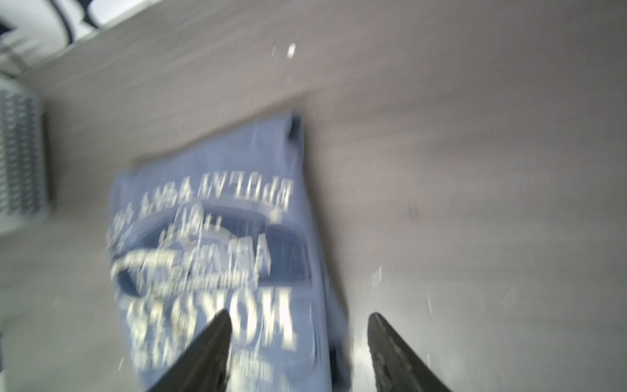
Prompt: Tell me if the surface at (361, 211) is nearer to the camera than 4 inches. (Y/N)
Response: N

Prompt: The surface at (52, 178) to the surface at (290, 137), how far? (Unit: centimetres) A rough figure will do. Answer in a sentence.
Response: The surface at (290, 137) lies at a distance from the surface at (52, 178) of about 43 centimetres.

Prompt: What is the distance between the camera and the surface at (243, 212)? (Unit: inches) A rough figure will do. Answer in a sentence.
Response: The depth of the surface at (243, 212) is 8 inches.

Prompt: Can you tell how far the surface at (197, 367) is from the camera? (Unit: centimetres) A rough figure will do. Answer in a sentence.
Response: The surface at (197, 367) lies at roughly 7 centimetres from the camera.

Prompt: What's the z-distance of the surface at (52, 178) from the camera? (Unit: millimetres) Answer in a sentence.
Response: The camera is separated from the surface at (52, 178) by 360 millimetres.

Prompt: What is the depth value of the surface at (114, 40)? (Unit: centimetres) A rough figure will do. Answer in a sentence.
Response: The distance between the lens and the surface at (114, 40) is 30 centimetres.

